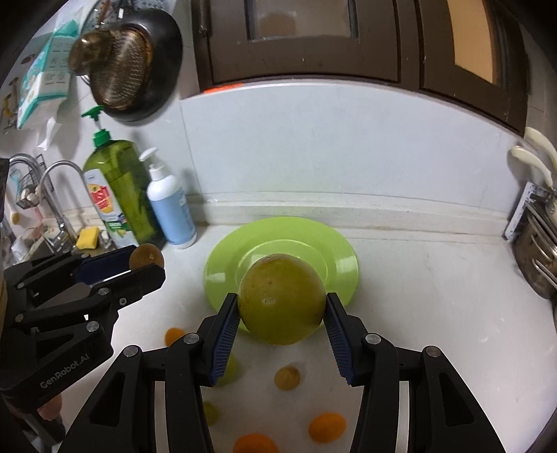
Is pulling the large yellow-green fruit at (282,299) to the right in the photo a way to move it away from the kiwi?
yes
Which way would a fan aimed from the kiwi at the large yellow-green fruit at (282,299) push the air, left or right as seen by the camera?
right
